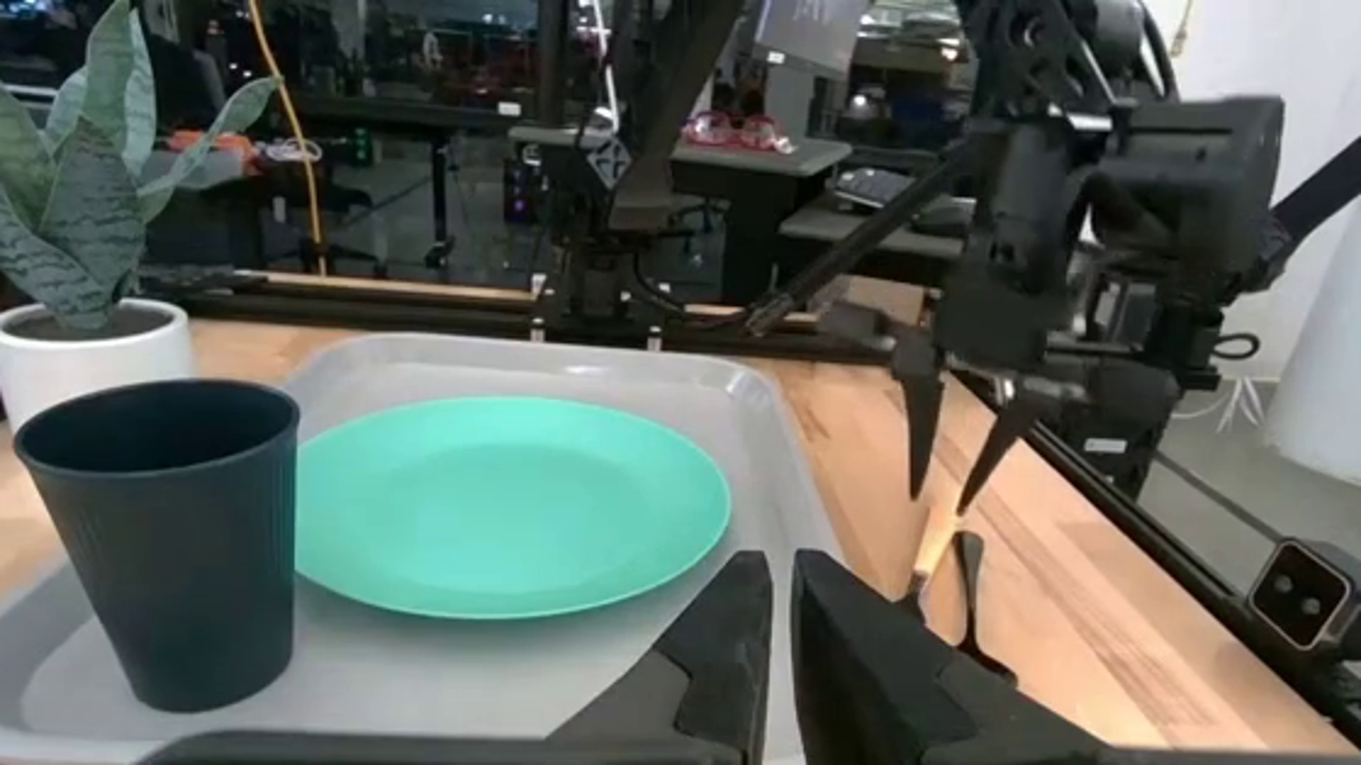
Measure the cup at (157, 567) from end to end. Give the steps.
Physical span ≈ 12.0 cm
Endpoints: (157, 383), (157, 707)
Span in pixels = 707 - 383 = 324 px
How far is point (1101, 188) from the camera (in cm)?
38.5
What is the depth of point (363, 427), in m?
0.483
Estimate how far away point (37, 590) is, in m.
0.308
